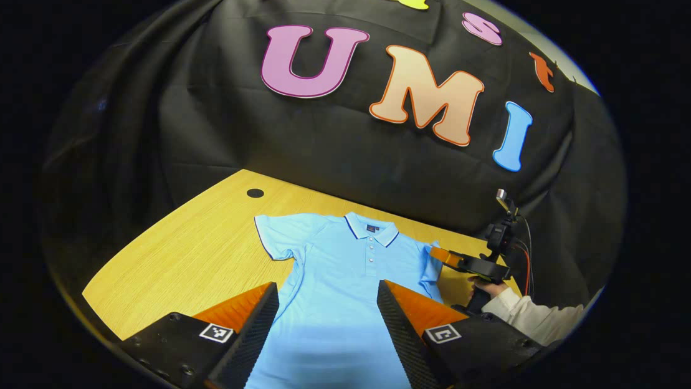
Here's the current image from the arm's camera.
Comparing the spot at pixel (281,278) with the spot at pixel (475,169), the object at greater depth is the spot at pixel (475,169).
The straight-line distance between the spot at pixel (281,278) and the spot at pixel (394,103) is fifty-seven centimetres.
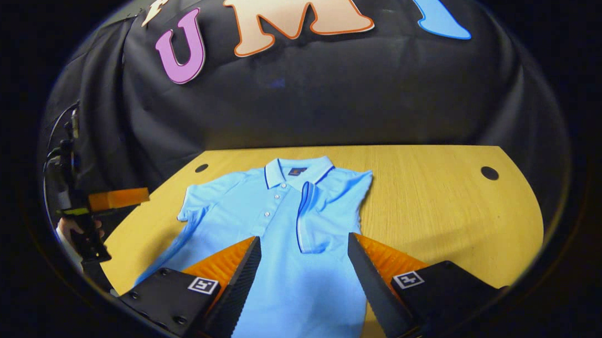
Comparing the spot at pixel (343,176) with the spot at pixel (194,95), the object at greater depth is the spot at pixel (194,95).
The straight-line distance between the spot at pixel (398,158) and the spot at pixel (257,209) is thirty-three centimetres.
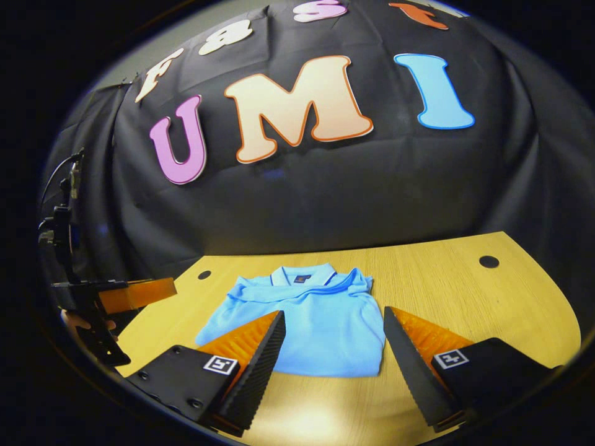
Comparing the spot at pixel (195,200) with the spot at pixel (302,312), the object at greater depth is the spot at pixel (195,200).
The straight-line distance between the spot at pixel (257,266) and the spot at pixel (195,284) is twenty-three centimetres.
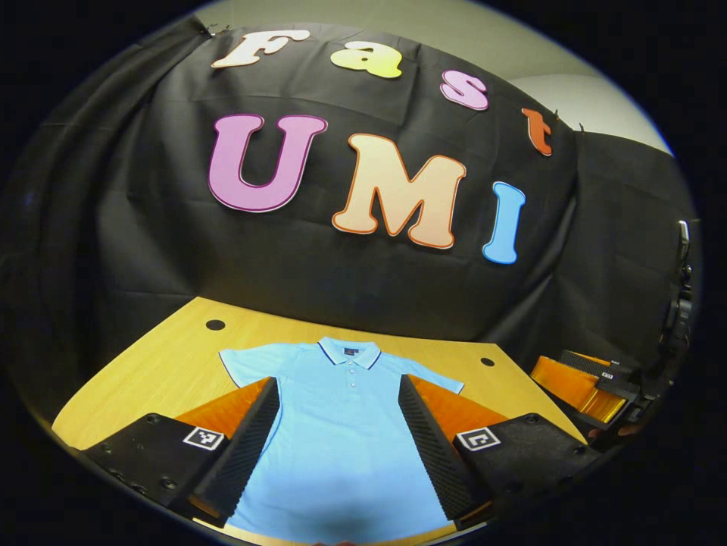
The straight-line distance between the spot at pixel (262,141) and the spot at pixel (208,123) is twenty centimetres.
